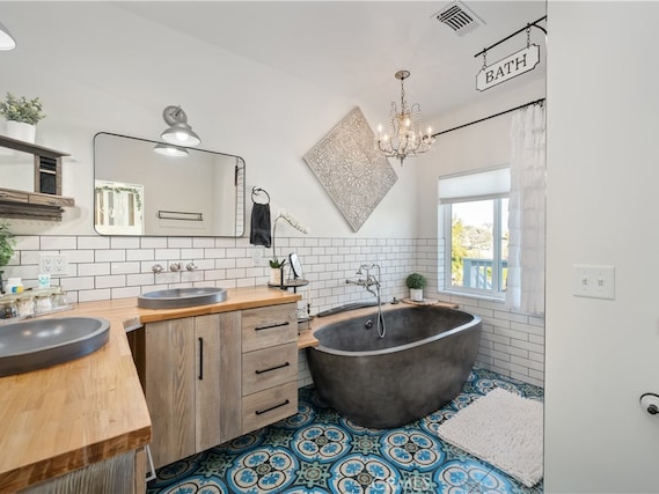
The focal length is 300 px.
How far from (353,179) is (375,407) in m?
2.08

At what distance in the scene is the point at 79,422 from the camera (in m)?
0.62

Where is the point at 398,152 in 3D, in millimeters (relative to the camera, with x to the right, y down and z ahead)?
(609, -827, 2623)

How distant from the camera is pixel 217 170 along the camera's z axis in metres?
2.32

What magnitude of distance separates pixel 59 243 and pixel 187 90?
4.21 ft

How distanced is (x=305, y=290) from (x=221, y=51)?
2.02 m

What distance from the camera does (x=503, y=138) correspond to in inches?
115

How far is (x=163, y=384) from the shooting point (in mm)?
1586

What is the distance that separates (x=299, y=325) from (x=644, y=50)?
2282 millimetres

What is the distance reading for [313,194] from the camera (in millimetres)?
2838

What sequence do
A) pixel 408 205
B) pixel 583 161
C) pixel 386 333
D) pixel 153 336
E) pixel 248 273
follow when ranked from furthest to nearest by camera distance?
pixel 408 205, pixel 386 333, pixel 248 273, pixel 153 336, pixel 583 161

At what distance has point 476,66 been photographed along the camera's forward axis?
2.50 m

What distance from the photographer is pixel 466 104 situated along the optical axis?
3.18m

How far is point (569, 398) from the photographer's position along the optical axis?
45.6 inches

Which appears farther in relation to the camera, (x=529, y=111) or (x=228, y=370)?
(x=529, y=111)

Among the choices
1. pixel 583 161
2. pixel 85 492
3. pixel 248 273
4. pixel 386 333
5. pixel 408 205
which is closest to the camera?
pixel 85 492

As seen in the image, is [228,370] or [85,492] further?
[228,370]

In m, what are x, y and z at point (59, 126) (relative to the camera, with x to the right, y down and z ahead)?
(-1.52, -0.68, 1.77)

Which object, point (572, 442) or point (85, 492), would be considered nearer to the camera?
point (85, 492)

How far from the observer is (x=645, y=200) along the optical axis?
0.97m

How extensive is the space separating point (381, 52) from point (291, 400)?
263 centimetres

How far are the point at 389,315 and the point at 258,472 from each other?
174cm

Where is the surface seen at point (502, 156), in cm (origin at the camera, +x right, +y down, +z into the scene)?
(170, -89, 293)
